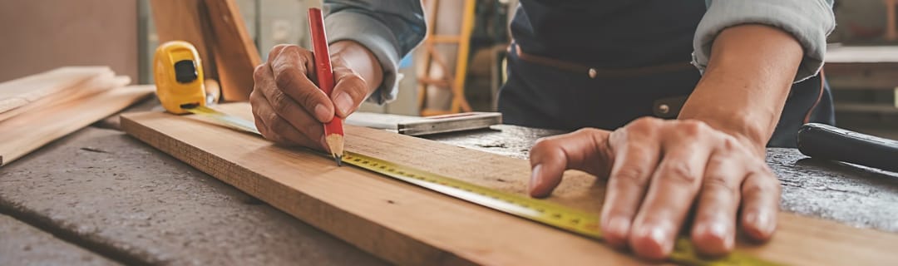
the red carpenter pencil depth: 85.0 cm
object length the red carpenter pencil: 14.8 cm
